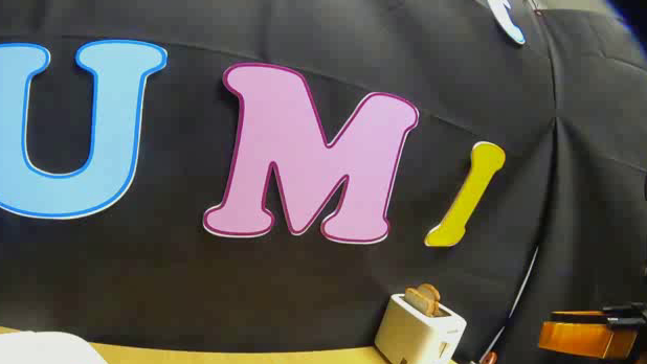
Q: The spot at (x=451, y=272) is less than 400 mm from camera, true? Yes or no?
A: No.
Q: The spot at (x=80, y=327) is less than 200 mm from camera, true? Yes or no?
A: No.
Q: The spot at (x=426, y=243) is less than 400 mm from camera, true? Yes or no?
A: No.
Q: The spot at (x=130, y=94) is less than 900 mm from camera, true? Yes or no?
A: Yes.
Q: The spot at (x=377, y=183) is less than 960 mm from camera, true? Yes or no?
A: Yes.
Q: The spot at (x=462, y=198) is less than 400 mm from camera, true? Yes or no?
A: No.
